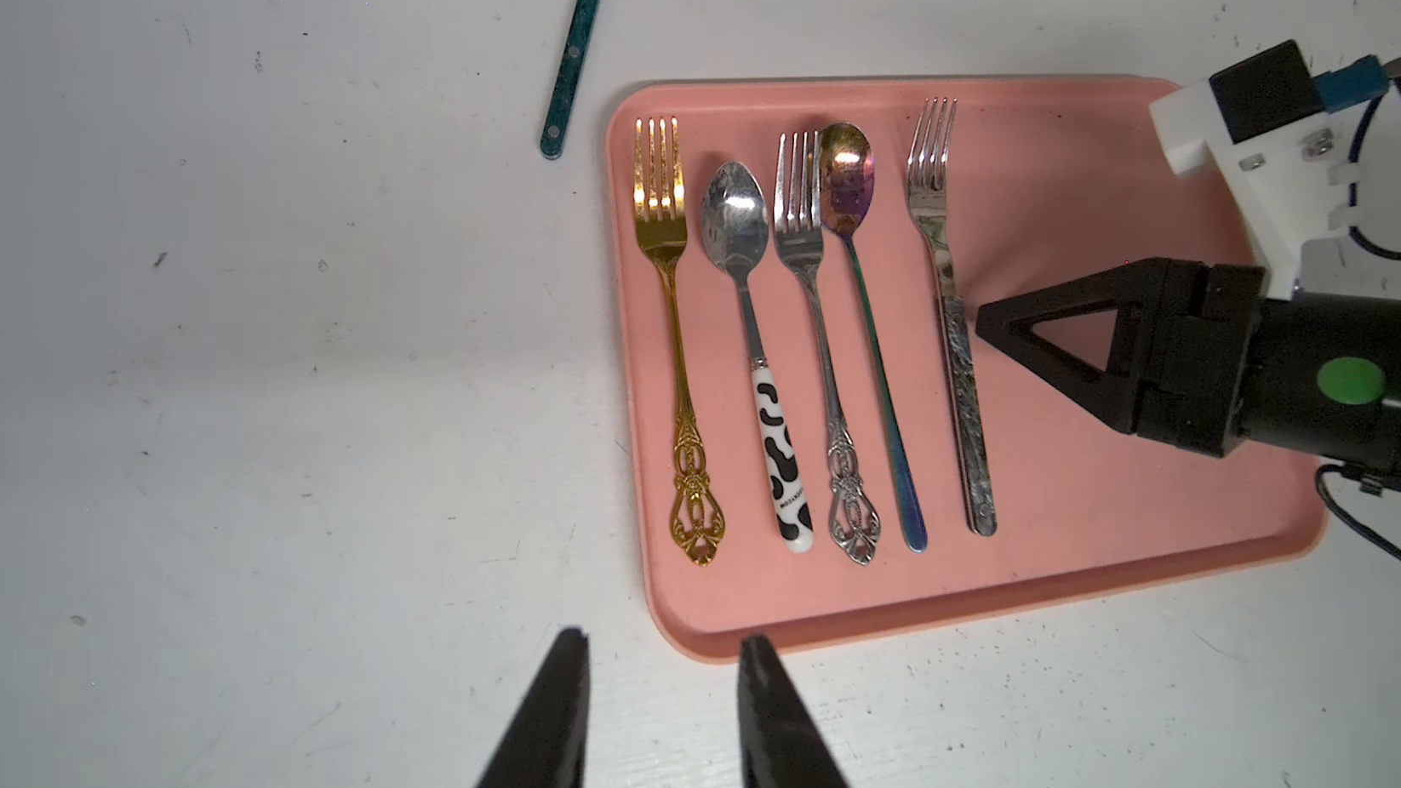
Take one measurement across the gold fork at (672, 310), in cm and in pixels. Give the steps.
Real size ≈ 21.0 cm
Opposite edges: (650, 120), (702, 565)
Size in pixels = √((702 - 650)² + (565 - 120)²) = 448 px
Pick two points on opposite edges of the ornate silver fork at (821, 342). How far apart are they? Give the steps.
Real size ≈ 21.6 cm
Opposite edges: (787, 135), (858, 564)
Size in pixels = √((858 - 787)² + (564 - 135)²) = 435 px
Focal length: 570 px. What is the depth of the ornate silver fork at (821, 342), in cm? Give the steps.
Depth = focal length · real size / size in pixels = 570 · 21.6 / 435 = 28.3 cm
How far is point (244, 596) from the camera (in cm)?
24.4
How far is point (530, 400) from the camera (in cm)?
27.7
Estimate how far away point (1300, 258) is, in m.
0.215
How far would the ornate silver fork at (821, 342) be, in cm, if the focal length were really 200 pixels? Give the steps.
Depth = focal length · real size / size in pixels = 200 · 21.6 / 435 = 9.9 cm
